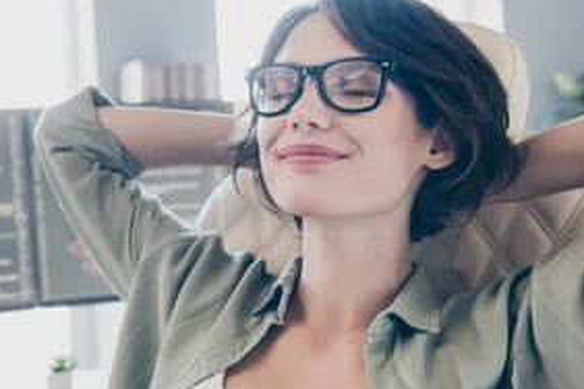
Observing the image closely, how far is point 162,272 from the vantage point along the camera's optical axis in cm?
128

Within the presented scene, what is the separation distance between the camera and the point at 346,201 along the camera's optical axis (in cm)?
110

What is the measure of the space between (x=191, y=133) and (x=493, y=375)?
1.88ft

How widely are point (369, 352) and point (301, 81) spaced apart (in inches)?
13.1

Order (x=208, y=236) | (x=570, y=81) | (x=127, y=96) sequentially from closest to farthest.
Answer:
(x=208, y=236) → (x=127, y=96) → (x=570, y=81)

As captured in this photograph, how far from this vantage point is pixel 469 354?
3.59ft

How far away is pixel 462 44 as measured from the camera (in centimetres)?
116

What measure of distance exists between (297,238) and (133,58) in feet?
8.19

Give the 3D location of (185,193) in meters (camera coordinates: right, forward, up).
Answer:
(-0.21, 1.79, 0.00)

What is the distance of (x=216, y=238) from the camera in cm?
133

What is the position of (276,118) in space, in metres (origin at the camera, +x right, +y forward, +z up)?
(-0.02, 1.14, 0.09)

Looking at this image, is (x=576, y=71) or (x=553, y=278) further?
(x=576, y=71)

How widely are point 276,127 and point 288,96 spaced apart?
0.04m

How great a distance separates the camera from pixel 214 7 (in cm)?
386

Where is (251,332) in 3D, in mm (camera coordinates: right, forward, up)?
(-52, 1176, -174)

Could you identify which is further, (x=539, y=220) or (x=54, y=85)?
(x=54, y=85)

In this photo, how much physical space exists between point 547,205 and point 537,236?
4 centimetres

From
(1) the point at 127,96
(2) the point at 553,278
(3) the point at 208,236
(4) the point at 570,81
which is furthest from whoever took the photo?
(4) the point at 570,81

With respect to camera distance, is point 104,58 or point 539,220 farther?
point 104,58

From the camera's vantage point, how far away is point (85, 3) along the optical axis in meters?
3.74

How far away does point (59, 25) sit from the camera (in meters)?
3.88

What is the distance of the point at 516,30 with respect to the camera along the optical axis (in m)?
4.51

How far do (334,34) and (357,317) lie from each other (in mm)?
360
